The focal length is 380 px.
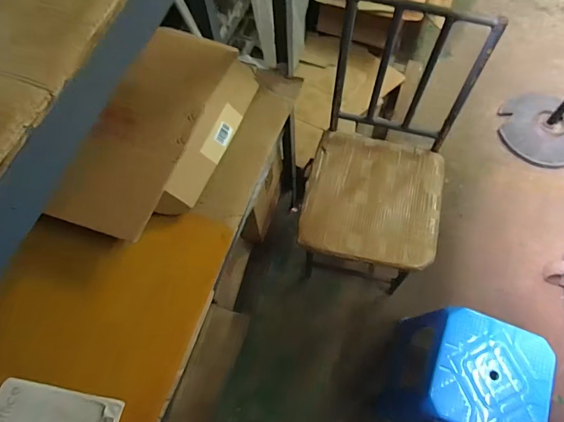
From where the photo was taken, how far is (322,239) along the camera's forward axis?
1.031 metres

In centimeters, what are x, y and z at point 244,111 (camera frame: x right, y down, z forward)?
(-8.2, -22.5, 89.5)

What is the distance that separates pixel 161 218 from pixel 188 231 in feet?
0.173

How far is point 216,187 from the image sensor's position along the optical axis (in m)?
0.836

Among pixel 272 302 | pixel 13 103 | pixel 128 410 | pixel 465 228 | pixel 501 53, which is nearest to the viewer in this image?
pixel 13 103

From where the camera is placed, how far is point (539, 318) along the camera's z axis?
4.291 ft

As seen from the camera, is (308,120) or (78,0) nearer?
(78,0)

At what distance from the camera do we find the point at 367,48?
5.296ft

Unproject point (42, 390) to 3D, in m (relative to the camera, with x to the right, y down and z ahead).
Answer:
(-0.389, 0.295, 0.656)

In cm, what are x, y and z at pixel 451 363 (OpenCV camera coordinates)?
(42.0, 37.8, 89.9)

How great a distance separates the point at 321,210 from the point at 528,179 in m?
1.057

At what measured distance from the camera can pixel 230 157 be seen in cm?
85.7

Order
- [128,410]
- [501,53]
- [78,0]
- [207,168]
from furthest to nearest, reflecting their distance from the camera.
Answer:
[501,53], [207,168], [128,410], [78,0]

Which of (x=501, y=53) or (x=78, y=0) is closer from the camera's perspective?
(x=78, y=0)

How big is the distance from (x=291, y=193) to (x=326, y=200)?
0.371 meters

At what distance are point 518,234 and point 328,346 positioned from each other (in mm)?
869

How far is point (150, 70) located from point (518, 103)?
161.8 centimetres

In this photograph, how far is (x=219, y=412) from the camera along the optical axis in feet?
3.887

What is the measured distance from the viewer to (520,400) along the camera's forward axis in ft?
2.797

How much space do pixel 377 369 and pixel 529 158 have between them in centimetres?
112.8

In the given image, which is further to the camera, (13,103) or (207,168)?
(207,168)

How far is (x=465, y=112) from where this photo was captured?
1766mm

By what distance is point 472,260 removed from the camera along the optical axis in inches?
57.10
